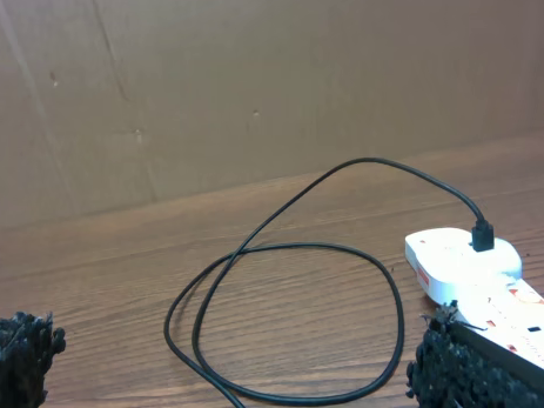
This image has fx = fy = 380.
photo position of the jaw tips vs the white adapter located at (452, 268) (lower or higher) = lower
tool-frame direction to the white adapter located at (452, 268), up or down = down
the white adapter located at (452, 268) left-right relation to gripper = right
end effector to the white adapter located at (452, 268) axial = 6.7 in
